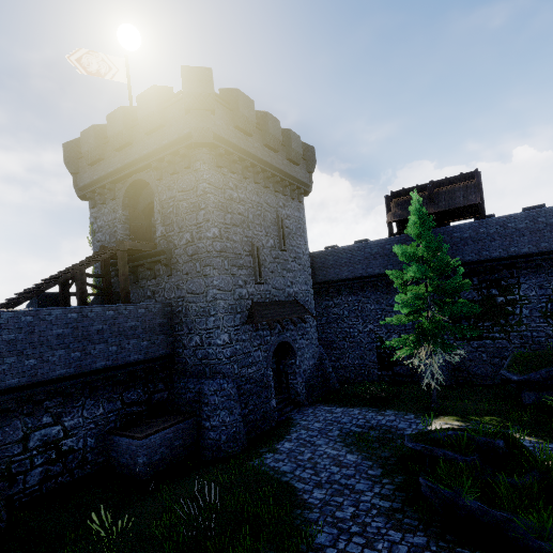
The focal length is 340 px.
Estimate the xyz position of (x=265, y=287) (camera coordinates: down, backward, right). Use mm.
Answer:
(630, -18972, -582)

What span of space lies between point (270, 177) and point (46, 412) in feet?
51.0

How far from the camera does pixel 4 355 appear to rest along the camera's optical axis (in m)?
11.3

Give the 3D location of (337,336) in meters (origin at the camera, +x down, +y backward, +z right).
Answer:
(4.90, -27.38, 4.95)

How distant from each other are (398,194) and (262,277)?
1460cm

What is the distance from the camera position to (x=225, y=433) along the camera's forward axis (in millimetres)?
14048

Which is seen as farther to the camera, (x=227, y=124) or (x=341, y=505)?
(x=227, y=124)

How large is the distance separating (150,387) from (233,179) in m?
11.1

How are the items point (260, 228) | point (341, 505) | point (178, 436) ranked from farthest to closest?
point (260, 228) > point (178, 436) > point (341, 505)

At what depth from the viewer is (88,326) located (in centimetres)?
1370

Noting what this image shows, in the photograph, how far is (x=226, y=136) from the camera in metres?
17.0

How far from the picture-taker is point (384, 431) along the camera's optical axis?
14715mm

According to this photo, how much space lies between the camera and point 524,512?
6767 millimetres

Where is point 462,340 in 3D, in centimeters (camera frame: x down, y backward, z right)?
(434, -2249, 1252)

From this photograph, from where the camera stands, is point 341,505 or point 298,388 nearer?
point 341,505

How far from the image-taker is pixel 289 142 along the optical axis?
21763 mm

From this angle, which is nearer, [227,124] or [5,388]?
[5,388]

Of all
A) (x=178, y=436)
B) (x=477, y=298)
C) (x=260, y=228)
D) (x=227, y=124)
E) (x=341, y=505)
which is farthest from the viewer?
(x=477, y=298)

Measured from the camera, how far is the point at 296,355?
20.7 meters

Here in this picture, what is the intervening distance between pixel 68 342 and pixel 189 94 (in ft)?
37.8

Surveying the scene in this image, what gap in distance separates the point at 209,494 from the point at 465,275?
2018 centimetres

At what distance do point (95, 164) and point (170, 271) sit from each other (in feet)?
27.7

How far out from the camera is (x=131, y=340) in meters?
15.1
